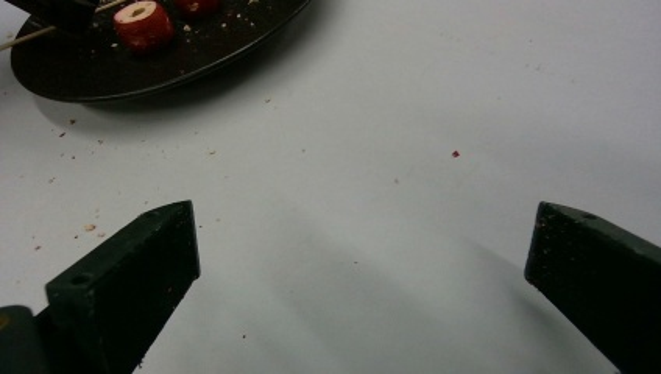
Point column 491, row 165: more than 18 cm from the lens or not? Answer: No
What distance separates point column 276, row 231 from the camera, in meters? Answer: About 0.13 m
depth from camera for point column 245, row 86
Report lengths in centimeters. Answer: About 19 cm
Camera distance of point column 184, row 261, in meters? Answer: About 0.08 m
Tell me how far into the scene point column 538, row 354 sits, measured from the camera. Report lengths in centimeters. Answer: About 9 cm
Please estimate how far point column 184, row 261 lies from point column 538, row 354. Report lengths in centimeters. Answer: About 10 cm
